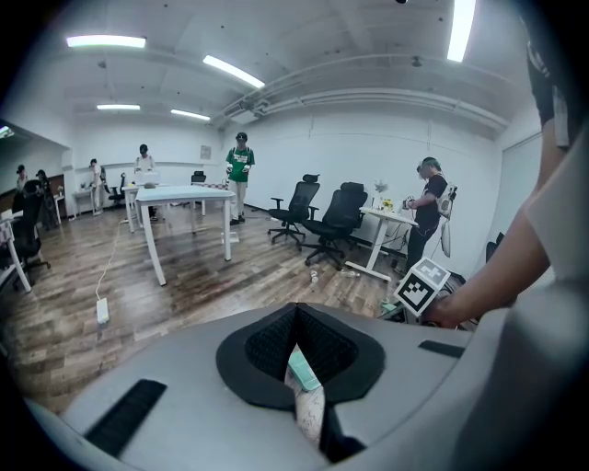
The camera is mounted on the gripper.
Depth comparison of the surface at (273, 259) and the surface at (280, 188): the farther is the surface at (280, 188).
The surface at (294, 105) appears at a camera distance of 2.36 m.
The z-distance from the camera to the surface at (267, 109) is 2.70 m.
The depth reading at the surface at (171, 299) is 0.81 m.
